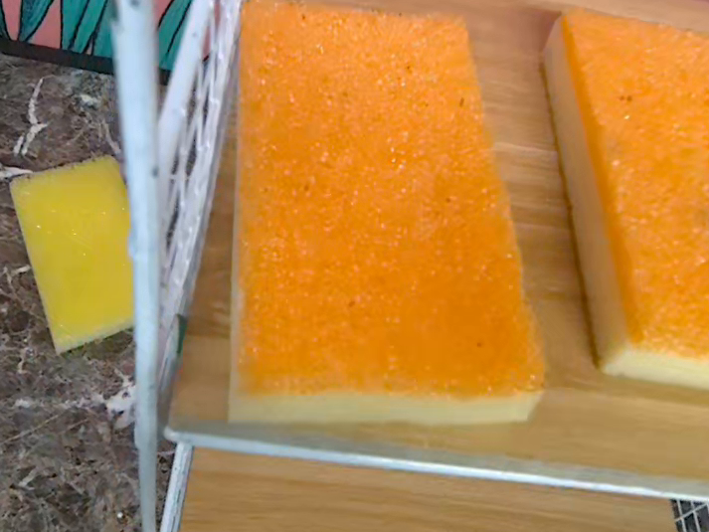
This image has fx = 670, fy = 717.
the depth at the orange sponge at column 381, row 317? -> 15.0 cm
Tell me the distance between the yellow sponge at column 70, row 201 and the orange sponge at column 381, row 317. -> 34.4 cm
How wide does the hand have to open to take the orange sponge at column 381, row 317? -> 6.8 cm
